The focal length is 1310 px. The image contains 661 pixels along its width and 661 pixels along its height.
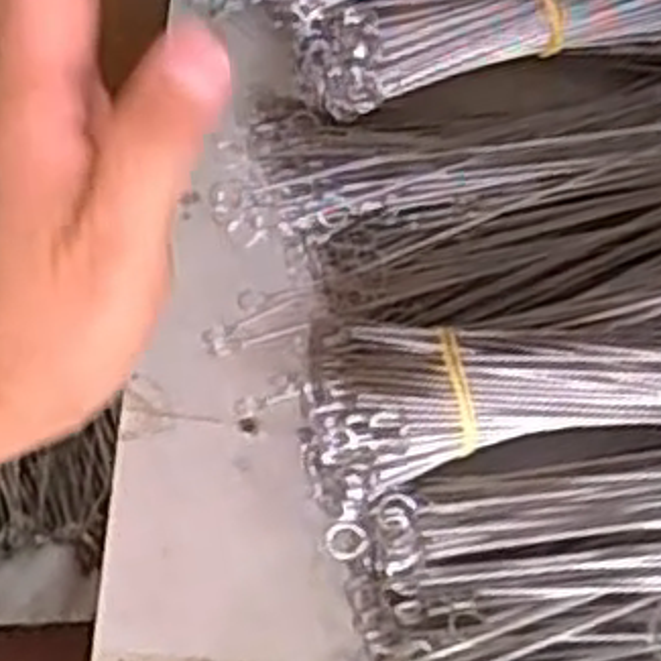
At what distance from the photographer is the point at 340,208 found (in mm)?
392

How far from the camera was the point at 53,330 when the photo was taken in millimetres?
309

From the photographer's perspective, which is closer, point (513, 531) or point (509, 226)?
point (513, 531)

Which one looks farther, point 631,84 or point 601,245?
point 631,84

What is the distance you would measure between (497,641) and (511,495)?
4.0 cm

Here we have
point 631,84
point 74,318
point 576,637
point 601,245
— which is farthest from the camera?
point 631,84

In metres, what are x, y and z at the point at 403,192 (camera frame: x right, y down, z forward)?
(0.022, -0.042, 0.396)

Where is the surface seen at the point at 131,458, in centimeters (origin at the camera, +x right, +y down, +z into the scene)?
(-5.7, 3.7, 37.7)

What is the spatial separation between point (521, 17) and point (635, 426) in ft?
0.482

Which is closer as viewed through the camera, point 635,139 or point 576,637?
point 576,637

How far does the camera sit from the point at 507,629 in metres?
0.345

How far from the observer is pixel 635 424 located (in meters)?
0.363

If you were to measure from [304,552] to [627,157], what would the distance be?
0.157 metres

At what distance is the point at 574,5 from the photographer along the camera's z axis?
441mm

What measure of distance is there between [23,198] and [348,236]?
0.390 feet

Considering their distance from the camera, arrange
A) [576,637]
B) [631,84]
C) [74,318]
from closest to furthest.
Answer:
[74,318] → [576,637] → [631,84]

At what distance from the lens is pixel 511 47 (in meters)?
0.432

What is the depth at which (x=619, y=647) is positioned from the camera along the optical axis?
345mm

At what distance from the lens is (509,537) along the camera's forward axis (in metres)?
0.353

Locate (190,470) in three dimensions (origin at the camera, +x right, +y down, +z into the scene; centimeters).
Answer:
(-4.0, 4.0, 37.7)

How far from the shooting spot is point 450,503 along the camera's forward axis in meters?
0.355

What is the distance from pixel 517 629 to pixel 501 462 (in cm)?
4.6

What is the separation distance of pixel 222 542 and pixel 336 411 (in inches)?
2.24
